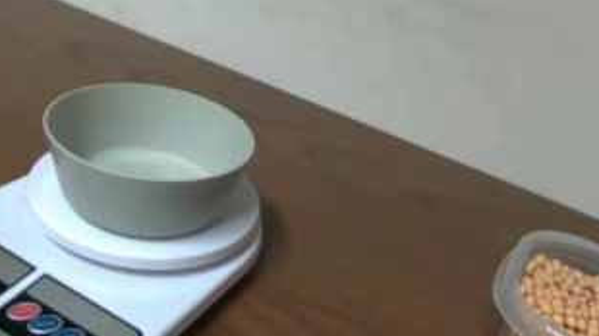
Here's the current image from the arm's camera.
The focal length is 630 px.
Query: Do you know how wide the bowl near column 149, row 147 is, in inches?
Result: approx. 4.3 in
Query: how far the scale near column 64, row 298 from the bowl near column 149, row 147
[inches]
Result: approx. 5.0 in
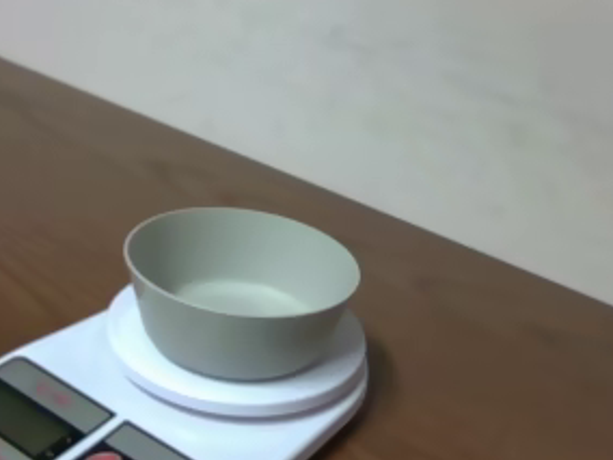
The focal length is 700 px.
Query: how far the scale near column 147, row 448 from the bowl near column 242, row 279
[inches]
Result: approx. 5.0 in
